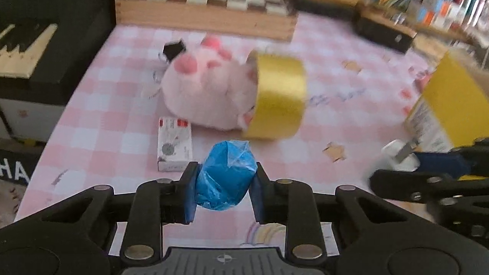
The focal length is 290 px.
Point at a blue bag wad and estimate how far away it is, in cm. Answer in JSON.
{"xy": [226, 178], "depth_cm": 12.3}
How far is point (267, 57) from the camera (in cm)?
24.6
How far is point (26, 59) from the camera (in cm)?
32.2
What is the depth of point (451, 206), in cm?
8.9
